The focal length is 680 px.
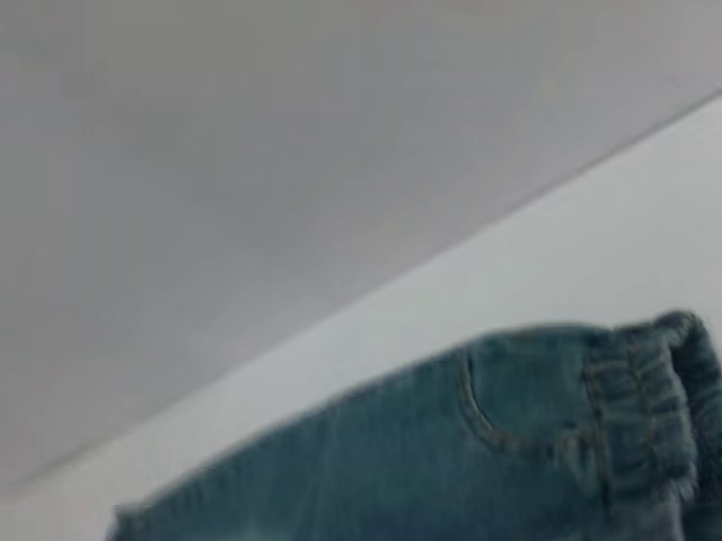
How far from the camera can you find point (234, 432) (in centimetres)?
54.4

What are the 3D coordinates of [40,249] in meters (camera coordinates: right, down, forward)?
(-0.229, -0.015, 0.481)

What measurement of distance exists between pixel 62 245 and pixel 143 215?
6.8 centimetres

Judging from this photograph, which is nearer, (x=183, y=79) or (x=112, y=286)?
(x=183, y=79)

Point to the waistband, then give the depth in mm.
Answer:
[643, 406], 289 mm

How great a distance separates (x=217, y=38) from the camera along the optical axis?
0.35 m

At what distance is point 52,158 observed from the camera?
418 mm

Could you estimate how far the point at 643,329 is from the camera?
30.5cm

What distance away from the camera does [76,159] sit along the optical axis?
41.9cm

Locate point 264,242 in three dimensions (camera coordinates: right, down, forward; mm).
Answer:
(-73, -20, 476)

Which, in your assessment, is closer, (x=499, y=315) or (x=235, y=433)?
(x=499, y=315)

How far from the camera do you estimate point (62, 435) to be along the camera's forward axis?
0.68 m

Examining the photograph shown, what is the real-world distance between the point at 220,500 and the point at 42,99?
288 mm

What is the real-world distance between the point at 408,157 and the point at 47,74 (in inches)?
8.10

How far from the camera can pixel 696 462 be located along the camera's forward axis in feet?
0.89

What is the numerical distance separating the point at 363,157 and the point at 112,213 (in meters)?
0.17

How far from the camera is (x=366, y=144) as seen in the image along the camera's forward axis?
0.41m
